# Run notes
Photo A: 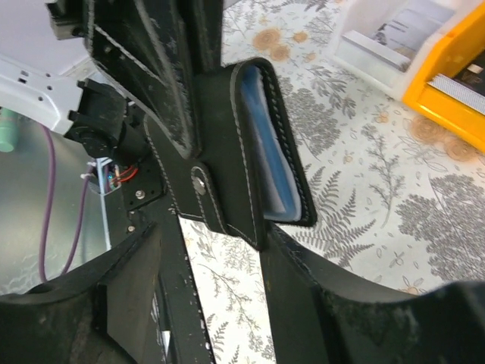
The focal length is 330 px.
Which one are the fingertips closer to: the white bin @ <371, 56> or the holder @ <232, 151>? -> Should be the holder.
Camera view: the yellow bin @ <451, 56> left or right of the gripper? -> I'm going with right.
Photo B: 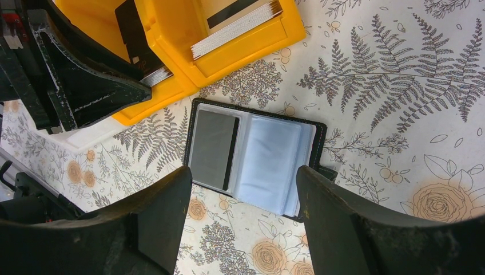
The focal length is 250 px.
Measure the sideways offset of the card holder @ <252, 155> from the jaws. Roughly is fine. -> It's 1 cm to the right.
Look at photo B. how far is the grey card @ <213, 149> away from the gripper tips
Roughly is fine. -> It measures 14 cm.
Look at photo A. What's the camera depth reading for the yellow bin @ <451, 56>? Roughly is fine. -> That's 35 cm.
